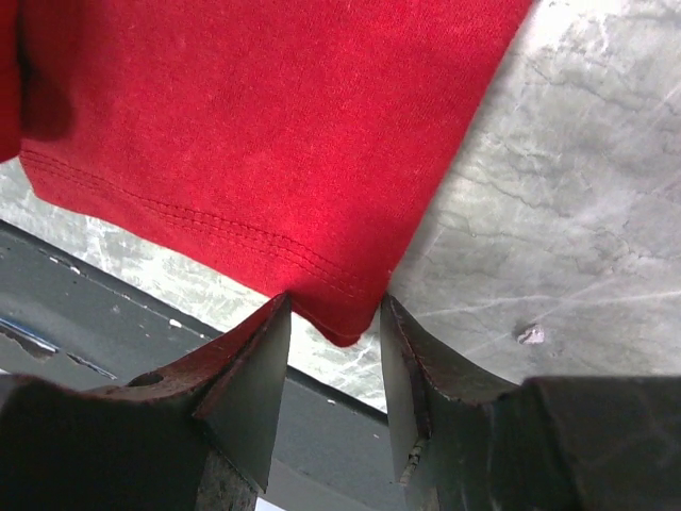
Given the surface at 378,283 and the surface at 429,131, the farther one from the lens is the surface at 378,283.
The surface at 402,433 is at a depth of 3.5 inches.
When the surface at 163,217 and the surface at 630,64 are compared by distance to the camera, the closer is the surface at 630,64.
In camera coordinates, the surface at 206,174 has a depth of 5.4 inches.
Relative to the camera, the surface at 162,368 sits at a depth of 3.3 inches.
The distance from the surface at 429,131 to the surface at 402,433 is 2.9 inches.
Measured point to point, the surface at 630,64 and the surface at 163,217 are 5.6 inches apart.
